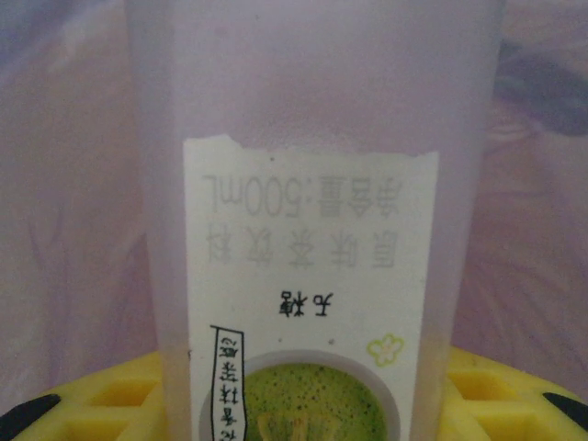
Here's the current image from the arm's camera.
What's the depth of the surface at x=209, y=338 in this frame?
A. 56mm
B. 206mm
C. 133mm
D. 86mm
A.

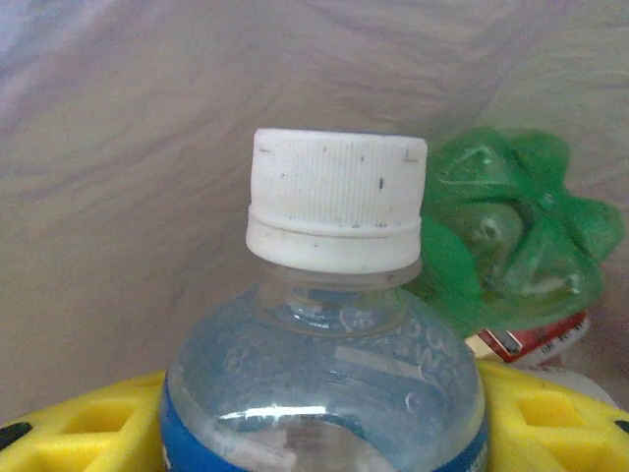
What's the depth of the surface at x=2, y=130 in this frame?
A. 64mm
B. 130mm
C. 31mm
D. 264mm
B.

